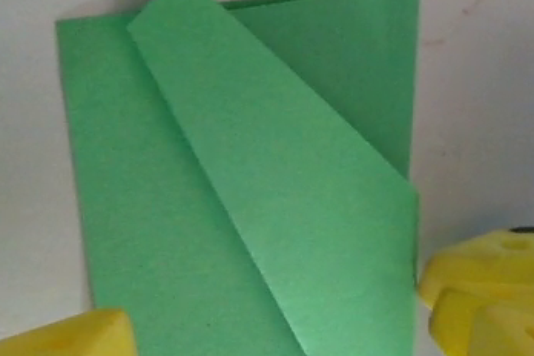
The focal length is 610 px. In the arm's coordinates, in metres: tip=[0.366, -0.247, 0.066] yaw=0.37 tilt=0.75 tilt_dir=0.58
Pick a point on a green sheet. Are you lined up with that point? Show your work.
Green sheet: pixel (250, 229)
Where the gripper would land if lowered vertically: (150, 233)
Error right in the image ≈ 0.025 m
Error up in the image ≈ -0.008 m
Image right, in the arm's axes = (cos(yaw), sin(yaw)) = (cos(0.37), sin(0.37)) = (0.932, 0.362)
Image up, in the arm's axes = (-sin(yaw), cos(yaw)) = (-0.362, 0.932)
Move = error right · image right + error up · image up = 0.025 · (0.932, 0.362) + (-0.008) · (-0.362, 0.932) = (0.026, 0.002) m
New position = tip + move = (0.366, -0.247) + (0.026, 0.002) = (0.392, -0.245) m
Length of the move = √(0.026² + 0.002²) = 0.026 m
Lined up (within 0.02 m)? 0.026 ≥ 0.02, so no
